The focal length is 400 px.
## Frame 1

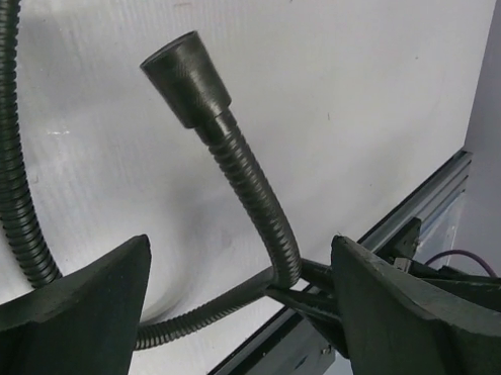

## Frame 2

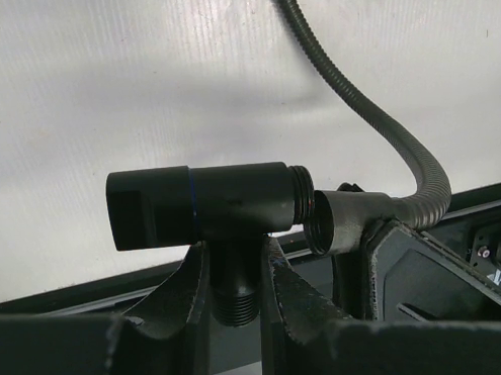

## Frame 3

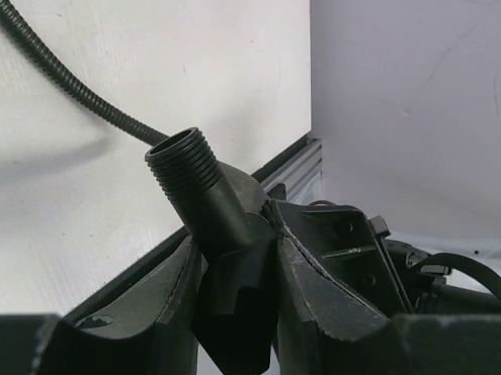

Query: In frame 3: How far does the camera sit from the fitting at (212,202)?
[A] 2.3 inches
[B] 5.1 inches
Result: [B] 5.1 inches
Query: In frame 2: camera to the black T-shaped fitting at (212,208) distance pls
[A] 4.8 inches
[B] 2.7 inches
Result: [A] 4.8 inches
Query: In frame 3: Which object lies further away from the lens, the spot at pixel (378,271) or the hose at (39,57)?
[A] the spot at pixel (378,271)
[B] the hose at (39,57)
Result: [B] the hose at (39,57)
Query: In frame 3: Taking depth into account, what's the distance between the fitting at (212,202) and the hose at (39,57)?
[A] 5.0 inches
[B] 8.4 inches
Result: [B] 8.4 inches
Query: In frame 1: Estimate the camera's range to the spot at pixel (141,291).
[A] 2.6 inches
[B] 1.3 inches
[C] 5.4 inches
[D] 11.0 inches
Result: [C] 5.4 inches
